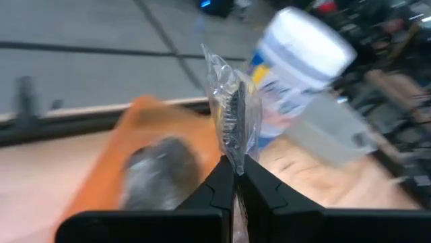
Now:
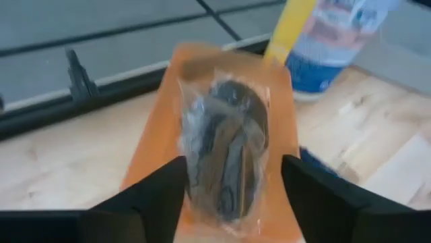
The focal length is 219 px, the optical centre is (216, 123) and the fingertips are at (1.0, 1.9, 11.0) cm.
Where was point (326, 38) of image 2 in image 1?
[262, 115]
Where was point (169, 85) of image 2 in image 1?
[119, 134]
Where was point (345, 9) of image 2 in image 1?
[276, 99]
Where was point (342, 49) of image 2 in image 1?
[271, 126]
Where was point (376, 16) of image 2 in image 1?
[298, 107]
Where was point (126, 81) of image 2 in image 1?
[77, 118]
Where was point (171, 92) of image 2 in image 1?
[122, 140]
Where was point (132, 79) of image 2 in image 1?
[83, 117]
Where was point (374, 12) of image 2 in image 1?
[298, 104]
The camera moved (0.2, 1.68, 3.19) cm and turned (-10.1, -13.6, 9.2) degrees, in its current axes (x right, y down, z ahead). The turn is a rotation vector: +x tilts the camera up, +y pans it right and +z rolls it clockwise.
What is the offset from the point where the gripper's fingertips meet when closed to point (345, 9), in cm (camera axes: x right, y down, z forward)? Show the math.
In image 1: (276, 99)
Lens distortion: small
Corrected for the turn = (276, 99) rotated by (10.1, 13.6, -9.2) degrees = (332, 39)
Disparity in y = 39 − 9 = 30 px
Pixels from centre = 39 − 123 = -84 px
Depth = (focal length × move down − pixels from centre × move ahead) ÷ disparity = (219 × 1.68 − (-84) × 3.19) ÷ 30 = (367.92 − (-267.96)) ÷ 30 = 635.88 ÷ 30 = 21.2 cm
Right of the camera ≈ 12.7 cm
Down from the camera ≈ -11.2 cm
From the fingertips = (right, down, depth) − fingertips = (12.7, -11.2, 21.2) − (1.0, 1.9, 11.0) = (11.7, -13.1, 10.2) cm
Between the fingers? no
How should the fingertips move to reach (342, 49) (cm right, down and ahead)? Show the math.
In image 1: (271, 126)
Lens distortion: small
Corrected for the turn = (271, 126) rotated by (10.1, 13.6, -9.2) degrees = (329, 71)
Disparity in y = 71 − 49 = 22 px
Pixels from centre = 71 − 123 = -52 px
Depth = (focal length × move down − pixels from centre × move ahead) ÷ disparity = (219 × 1.68 − (-52) × 3.19) ÷ 22 = (367.92 − (-165.88)) ÷ 22 = 533.8 ÷ 22 = 24.3 cm
Right of the camera = (x − centre x) × depth ÷ focal length = (342 − 216) × 24.3 ÷ 219 = 14.0 cm
Down from the camera = (y − centre y) × depth ÷ focal length = (49 − 123) × 24.3 ÷ 219 = -8.2 cm
From the fingertips = (right, down, depth) − fingertips = (14.0, -8.2, 24.3) − (1.0, 1.9, 11.0) = (13.0, -10.1, 13.3) cm
Between the fingers? no
